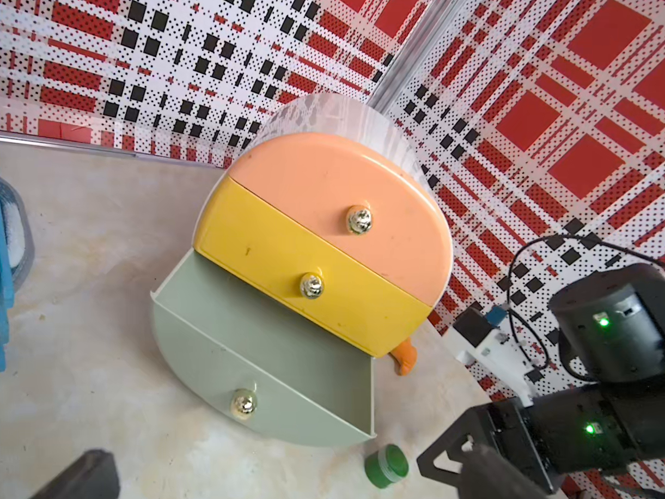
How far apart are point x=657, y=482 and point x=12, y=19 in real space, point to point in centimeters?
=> They're about 103.2 centimetres apart.
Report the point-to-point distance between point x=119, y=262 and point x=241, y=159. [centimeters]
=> Close to 20.6 centimetres.
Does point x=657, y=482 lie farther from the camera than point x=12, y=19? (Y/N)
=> Y
